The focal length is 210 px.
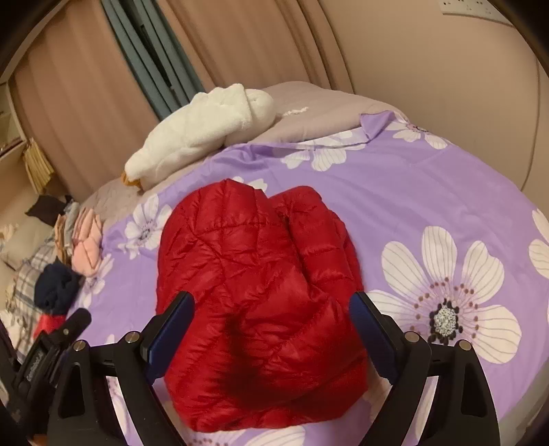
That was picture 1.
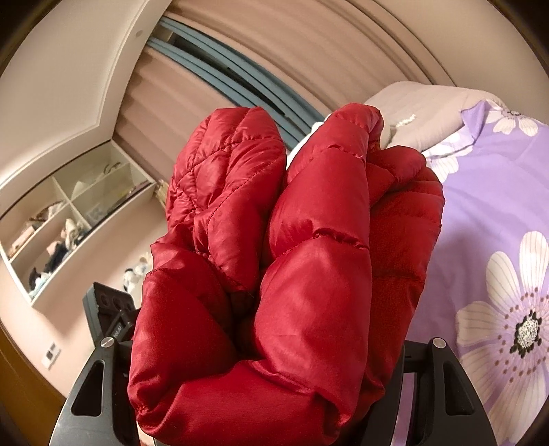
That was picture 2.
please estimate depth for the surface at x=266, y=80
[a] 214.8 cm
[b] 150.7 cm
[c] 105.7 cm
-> c
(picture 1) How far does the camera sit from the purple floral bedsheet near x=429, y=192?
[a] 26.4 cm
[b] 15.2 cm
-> a
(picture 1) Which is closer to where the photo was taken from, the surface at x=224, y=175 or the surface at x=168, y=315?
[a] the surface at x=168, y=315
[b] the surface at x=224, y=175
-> a
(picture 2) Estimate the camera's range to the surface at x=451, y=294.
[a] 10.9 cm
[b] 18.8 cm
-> b
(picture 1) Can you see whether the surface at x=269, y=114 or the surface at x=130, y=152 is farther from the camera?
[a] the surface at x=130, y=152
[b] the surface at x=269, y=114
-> a
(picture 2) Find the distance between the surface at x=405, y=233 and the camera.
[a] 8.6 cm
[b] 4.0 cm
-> a
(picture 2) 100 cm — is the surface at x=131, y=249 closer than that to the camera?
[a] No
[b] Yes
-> a
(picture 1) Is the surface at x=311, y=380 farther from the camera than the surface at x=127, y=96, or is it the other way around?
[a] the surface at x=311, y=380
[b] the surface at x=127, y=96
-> b
